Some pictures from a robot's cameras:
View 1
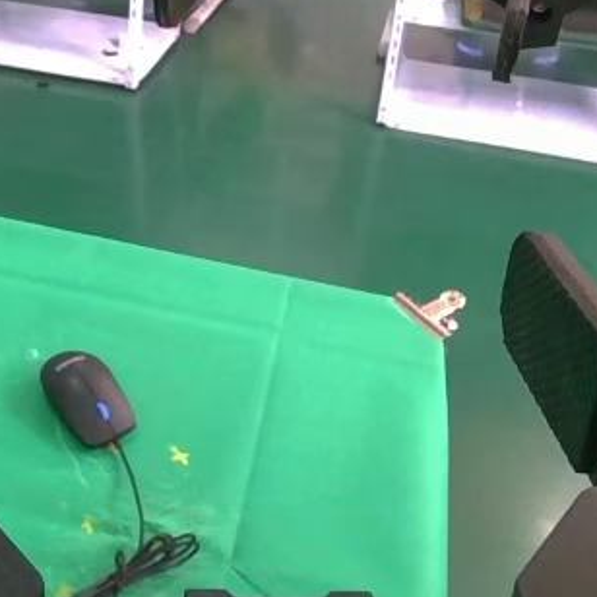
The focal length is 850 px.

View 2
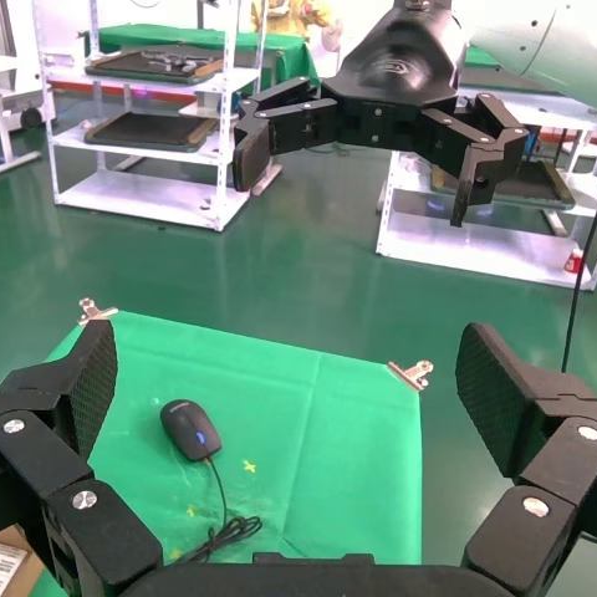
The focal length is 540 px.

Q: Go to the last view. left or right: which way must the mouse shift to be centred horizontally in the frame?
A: right
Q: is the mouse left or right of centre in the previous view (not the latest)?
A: left
